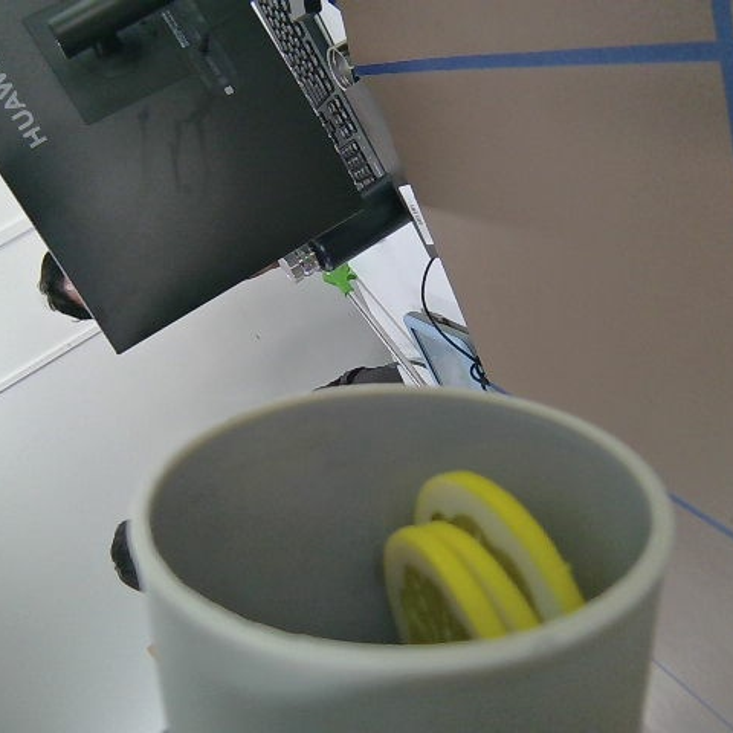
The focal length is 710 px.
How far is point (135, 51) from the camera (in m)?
0.72
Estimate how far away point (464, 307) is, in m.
0.80
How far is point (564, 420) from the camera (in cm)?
12.9
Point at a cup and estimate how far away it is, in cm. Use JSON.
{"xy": [261, 530], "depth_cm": 14.0}
